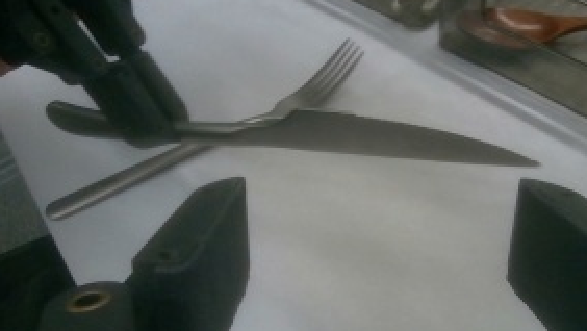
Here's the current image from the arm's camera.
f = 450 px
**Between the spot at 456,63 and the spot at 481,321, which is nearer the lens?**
The spot at 481,321

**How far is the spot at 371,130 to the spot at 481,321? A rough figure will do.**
92 mm

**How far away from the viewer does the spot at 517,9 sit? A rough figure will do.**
275 mm

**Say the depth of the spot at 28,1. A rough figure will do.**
175 mm

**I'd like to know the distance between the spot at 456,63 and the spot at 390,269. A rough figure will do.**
156 mm

